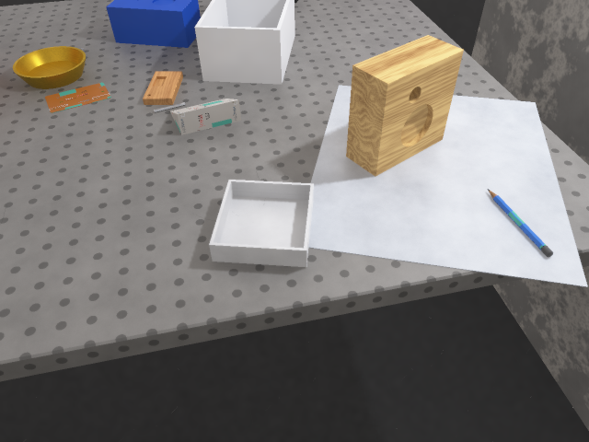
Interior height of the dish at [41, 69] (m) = 0.019 m
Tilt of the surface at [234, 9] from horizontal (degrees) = 90°
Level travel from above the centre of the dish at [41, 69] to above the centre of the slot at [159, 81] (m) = 0.180 m
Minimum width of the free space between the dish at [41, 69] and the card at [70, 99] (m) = 0.016 m
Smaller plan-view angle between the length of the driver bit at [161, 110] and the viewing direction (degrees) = 64°
